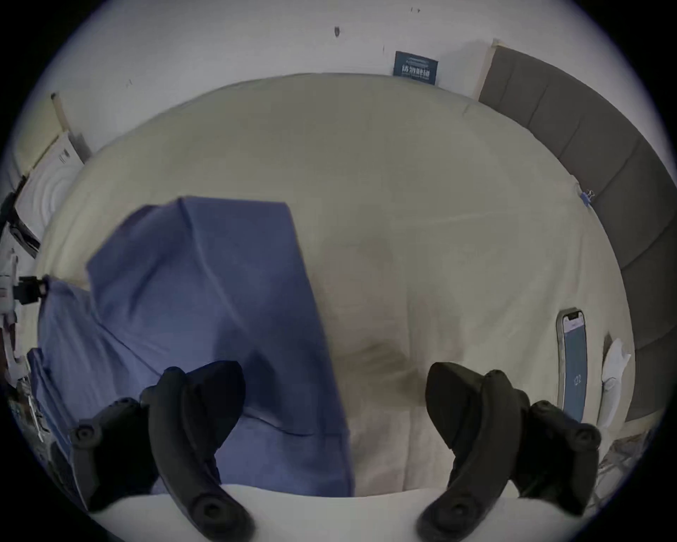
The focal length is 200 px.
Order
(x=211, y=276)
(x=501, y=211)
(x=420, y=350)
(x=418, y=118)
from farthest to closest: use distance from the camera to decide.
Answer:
(x=418, y=118)
(x=501, y=211)
(x=211, y=276)
(x=420, y=350)

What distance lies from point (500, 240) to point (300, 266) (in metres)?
0.170

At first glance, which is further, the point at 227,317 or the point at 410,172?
the point at 410,172

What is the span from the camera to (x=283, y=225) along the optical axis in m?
0.140

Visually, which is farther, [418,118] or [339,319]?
[418,118]

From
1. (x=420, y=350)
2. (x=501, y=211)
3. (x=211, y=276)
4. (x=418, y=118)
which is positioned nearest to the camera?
(x=420, y=350)

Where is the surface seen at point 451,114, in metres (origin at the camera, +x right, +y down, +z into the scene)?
(0.224, -0.311, 0.275)

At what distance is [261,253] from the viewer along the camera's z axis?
0.437ft

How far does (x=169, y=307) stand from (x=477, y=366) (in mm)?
221

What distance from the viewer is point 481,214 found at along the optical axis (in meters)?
0.151

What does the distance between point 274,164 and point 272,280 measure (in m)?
0.121

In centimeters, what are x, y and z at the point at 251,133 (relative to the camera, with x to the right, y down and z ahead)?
(-11.4, -18.0, 20.7)

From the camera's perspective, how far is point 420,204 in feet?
0.496

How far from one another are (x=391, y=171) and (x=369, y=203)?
5.2 cm

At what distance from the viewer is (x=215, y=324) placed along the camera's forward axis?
0.371ft

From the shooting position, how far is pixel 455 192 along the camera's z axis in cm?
16.1

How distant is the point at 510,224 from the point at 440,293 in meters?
0.125

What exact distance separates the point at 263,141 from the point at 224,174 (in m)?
0.067

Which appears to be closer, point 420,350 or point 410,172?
point 420,350

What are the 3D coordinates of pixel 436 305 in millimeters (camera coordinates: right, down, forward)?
(62, 22, 116)

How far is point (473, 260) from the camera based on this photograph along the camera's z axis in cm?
13.0

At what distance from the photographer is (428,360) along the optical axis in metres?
0.102

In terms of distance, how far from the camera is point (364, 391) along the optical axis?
0.325 feet
